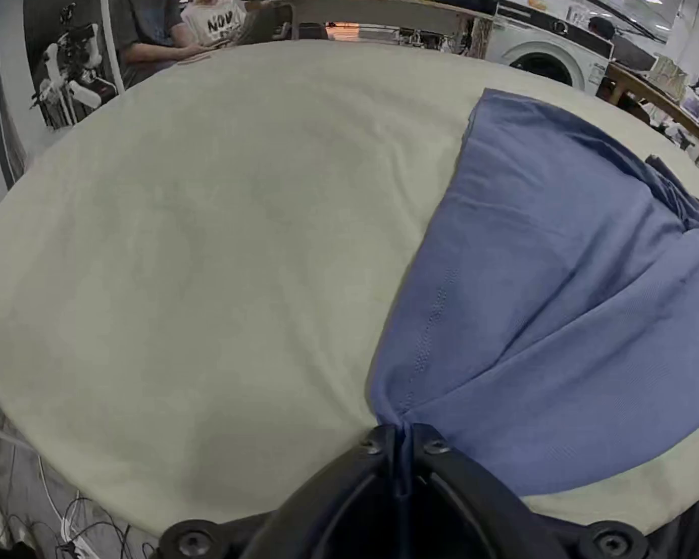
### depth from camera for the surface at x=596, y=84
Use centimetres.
Depth: 80 centimetres.

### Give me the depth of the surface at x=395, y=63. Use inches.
About 17 inches.

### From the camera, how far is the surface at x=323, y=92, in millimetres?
That's 292 millimetres.

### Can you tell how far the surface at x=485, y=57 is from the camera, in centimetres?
About 93 centimetres from the camera.

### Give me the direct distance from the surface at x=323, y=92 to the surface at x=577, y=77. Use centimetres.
About 139 centimetres apart.

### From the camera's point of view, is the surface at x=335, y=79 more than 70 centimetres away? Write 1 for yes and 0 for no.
0

